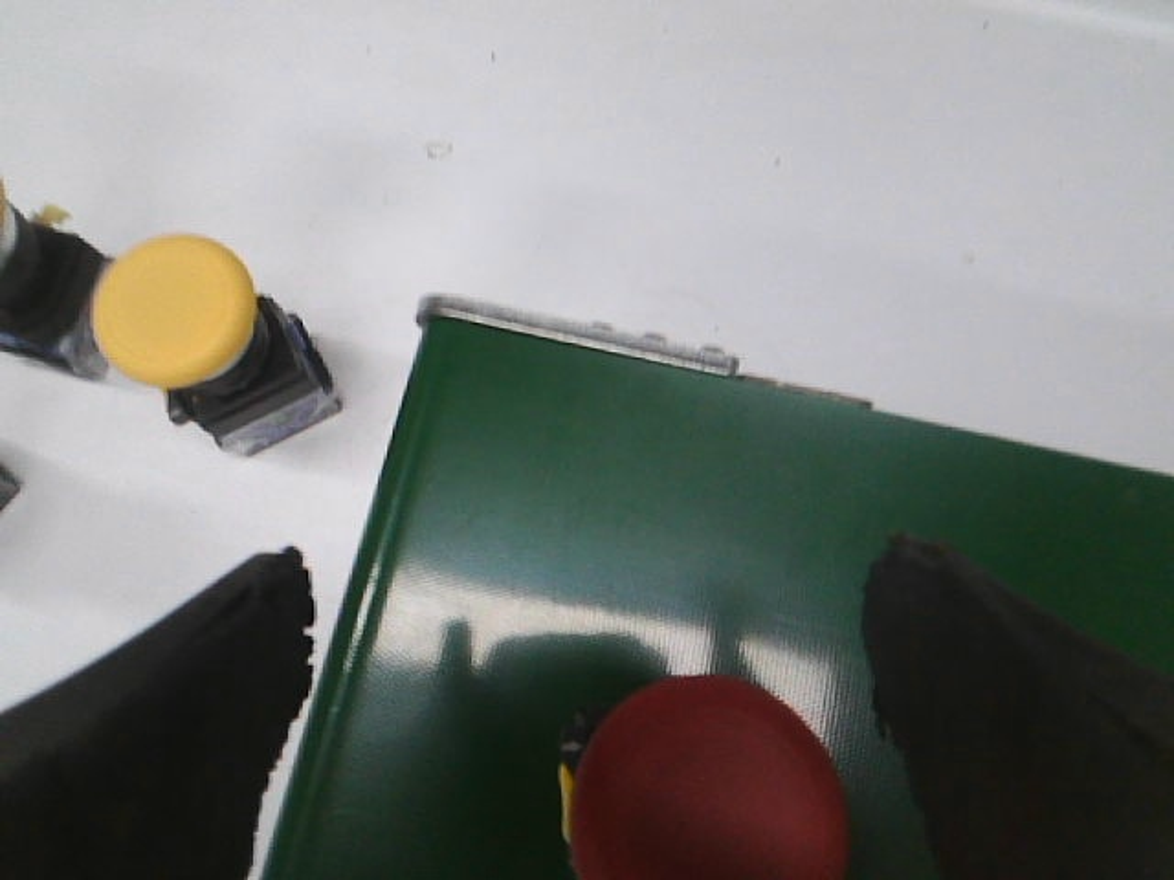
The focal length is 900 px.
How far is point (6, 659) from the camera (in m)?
0.267
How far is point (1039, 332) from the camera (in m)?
0.290
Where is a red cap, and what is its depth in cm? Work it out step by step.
Pixel: (703, 780)
Endpoints: (576, 778), (837, 778)
Size in the image = 837 − 576 = 261 px
Physical size ≈ 3.8 cm
Distance = focal length × physical size / size in the image = 900 × 3.8 / 261 = 13.1 cm
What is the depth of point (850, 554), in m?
0.205
